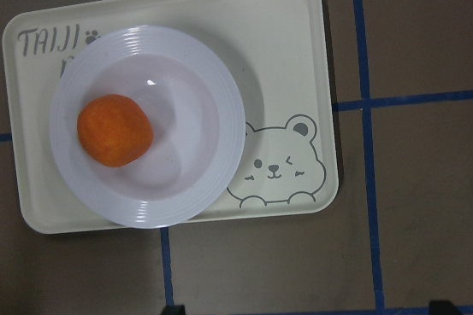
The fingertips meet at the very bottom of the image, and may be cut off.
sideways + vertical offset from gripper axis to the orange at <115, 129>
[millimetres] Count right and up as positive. -174, +70
